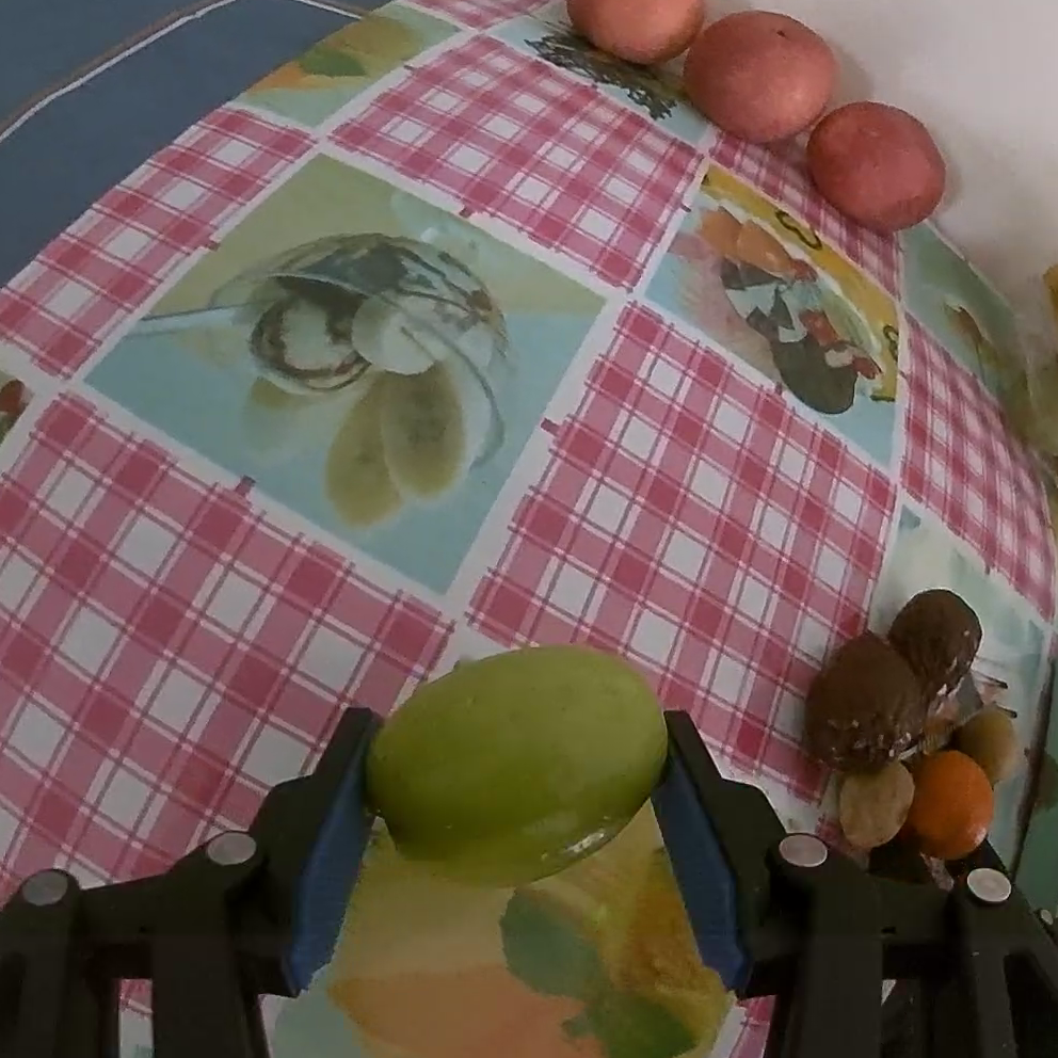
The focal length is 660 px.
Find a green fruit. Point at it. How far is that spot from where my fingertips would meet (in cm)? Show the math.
Where the fingertips would meet: at (506, 721), depth ≈ 13.1 cm
Green fruit: at (517, 760), depth ≈ 9.2 cm
Forward = object depth − fingertip depth = 9.2 − 13.1 = -3.9 cm
Right of the fingertips ≈ 0.2 cm
Down from the fingertips ≈ -0.4 cm
Straight-line distance = √(forward² + right² + down²) = √((-3.9)² + 0.2² + (-0.4)²) = 3.9 cm
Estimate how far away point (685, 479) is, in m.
0.187
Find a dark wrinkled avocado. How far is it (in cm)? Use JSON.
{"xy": [861, 703], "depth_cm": 15.2}
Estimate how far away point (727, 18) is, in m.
0.232
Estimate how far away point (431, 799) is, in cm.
9.2
